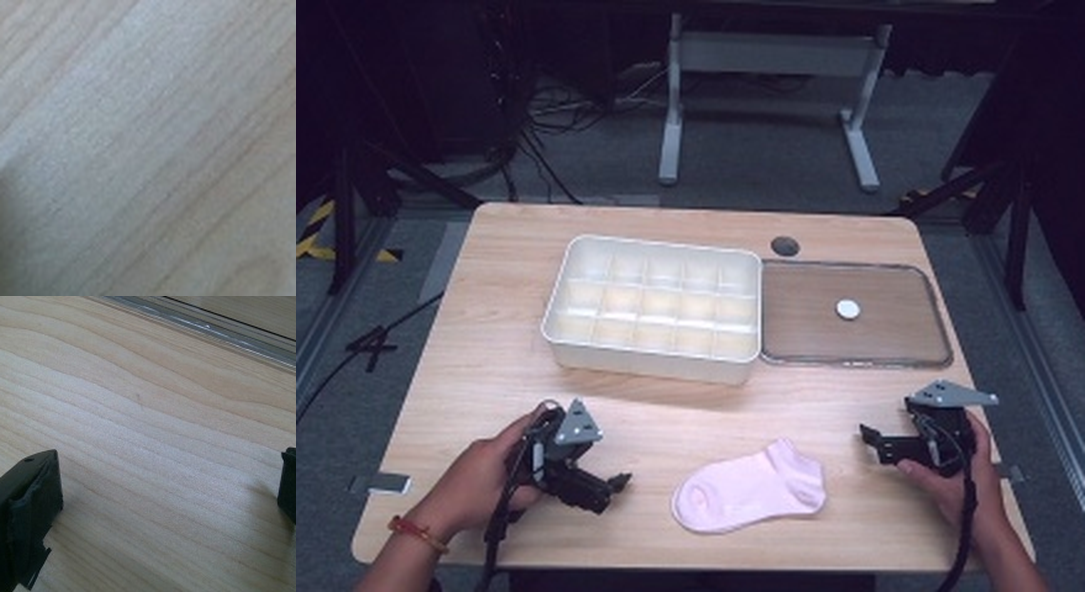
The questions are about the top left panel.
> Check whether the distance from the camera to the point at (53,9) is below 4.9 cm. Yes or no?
No.
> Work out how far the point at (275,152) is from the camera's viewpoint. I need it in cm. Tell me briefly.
Estimated at 9.8 cm.
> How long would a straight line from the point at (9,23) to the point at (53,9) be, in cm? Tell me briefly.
About 0.8 cm.
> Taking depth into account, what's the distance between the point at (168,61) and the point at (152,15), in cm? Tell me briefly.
1.0 cm
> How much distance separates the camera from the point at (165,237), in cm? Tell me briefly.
Close to 9.5 cm.
